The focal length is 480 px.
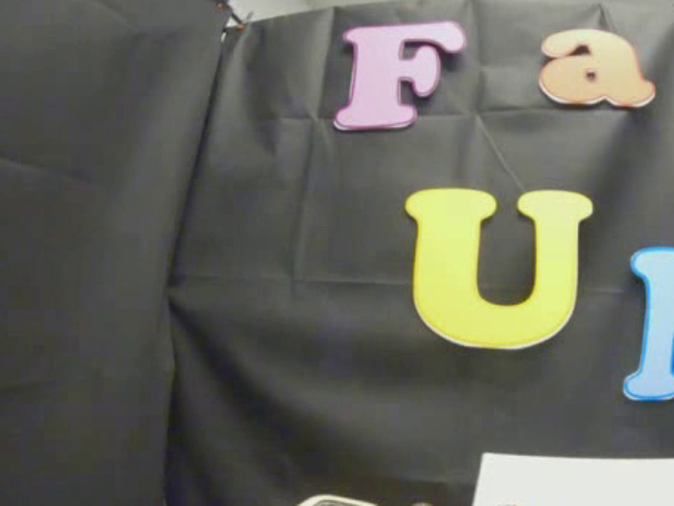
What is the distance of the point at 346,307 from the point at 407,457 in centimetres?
34.6

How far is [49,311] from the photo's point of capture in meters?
0.70

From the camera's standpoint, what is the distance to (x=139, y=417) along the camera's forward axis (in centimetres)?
84.9

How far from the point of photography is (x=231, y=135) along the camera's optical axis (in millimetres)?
1051

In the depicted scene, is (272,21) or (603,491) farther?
(272,21)

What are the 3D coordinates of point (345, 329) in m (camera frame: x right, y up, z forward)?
(0.014, -0.163, 0.882)

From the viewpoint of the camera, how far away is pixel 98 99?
0.79m

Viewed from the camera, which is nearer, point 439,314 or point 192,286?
point 439,314

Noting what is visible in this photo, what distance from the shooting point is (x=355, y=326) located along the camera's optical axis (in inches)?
34.62

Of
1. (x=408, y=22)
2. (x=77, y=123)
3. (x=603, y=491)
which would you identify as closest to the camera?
(x=603, y=491)

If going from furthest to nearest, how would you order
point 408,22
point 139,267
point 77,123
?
1. point 408,22
2. point 139,267
3. point 77,123

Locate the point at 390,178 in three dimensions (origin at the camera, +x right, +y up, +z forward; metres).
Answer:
(0.108, 0.175, 0.955)

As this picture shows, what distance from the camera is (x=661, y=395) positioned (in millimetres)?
700

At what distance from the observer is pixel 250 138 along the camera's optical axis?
3.444ft

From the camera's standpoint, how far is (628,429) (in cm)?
70.3

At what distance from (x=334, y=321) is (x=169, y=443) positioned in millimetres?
508

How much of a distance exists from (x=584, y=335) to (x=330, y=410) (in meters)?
0.51

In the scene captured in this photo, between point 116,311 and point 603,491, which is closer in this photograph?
point 603,491

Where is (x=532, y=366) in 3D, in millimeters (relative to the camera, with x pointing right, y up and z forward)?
(356, -228, 784)

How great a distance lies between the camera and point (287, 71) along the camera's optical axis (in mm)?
1079

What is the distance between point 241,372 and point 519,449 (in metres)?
0.57

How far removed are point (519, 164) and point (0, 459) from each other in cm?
113.2

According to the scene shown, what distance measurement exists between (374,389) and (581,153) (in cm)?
67.5
